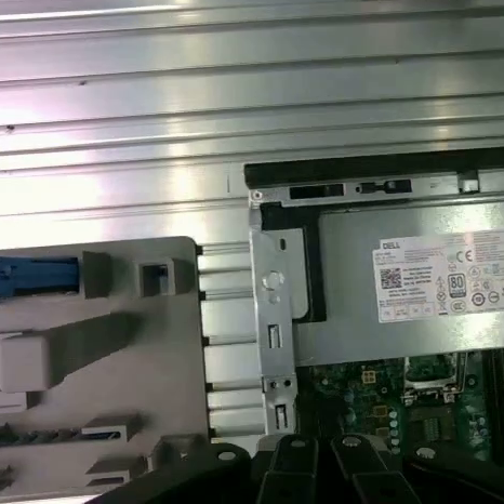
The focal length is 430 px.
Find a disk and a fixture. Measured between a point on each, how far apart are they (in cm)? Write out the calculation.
Disk: at (10, 276), depth ≈ 24.7 cm
Fixture: at (76, 353), depth ≈ 26.5 cm
Offset in the image plane ≈ 5.7 cm
Depth offset = 26.5 - 24.7 = 1.8 cm
Total distance = sqrt(offset in the image plane^2 + depth offset^2) = sqrt(5.7^2 + 1.8^2) = 6.0 cm
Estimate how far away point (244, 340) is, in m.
0.375
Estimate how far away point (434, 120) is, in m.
0.387
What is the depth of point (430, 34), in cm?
39.0
